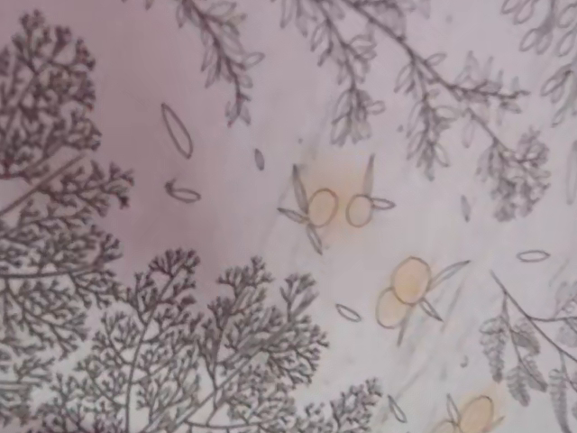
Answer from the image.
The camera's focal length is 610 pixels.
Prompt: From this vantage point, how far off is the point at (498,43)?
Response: 0.132 metres

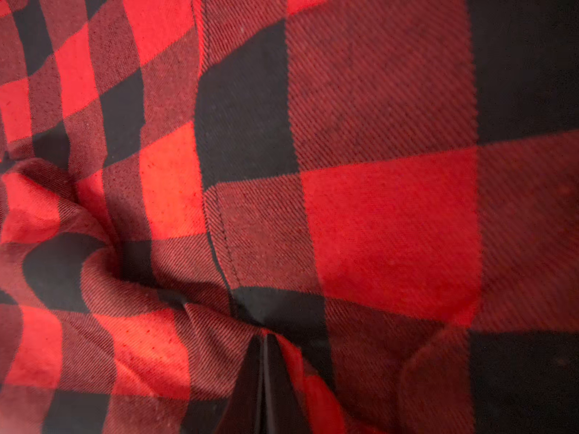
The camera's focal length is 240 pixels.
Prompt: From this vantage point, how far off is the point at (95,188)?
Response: 0.117 metres

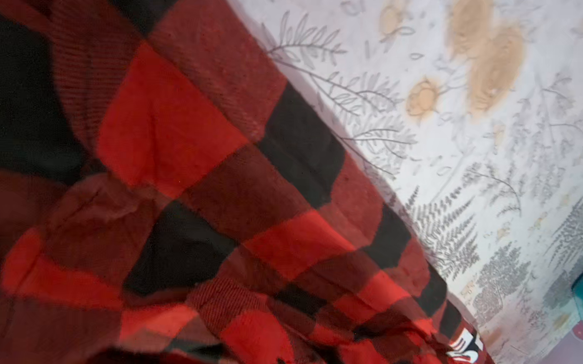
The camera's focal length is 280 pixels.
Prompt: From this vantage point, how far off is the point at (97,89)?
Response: 0.076 metres

